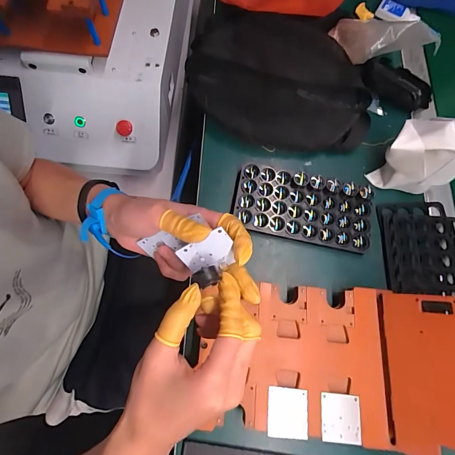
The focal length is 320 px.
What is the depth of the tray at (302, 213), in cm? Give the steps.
Opposite edges: (233, 194), (369, 221)
True size ≈ 20.0 cm
Apparent size = sqrt((369 - 233)^2 + (221 - 194)^2) = 139 px
Depth = focal length * true size / apparent size = 320 * 20.0 / 139 = 46.0 cm
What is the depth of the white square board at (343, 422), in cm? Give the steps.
Opposite edges: (340, 393), (340, 444)
True size ≈ 5.7 cm
Apparent size = 444 - 393 = 51 px
Depth = focal length * true size / apparent size = 320 * 5.7 / 51 = 35.8 cm
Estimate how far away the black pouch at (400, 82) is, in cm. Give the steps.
Opposite edges: (360, 66), (431, 99)
True size ≈ 13.2 cm
Apparent size = sqrt((431 - 360)^2 + (99 - 66)^2) = 78 px
Depth = focal length * true size / apparent size = 320 * 13.2 / 78 = 54.2 cm
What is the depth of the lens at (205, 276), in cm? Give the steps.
Opposite edges: (191, 281), (220, 272)
True size ≈ 2.5 cm
Apparent size = sqrt((220 - 191)^2 + (281 - 272)^2) = 30 px
Depth = focal length * true size / apparent size = 320 * 2.5 / 30 = 26.7 cm
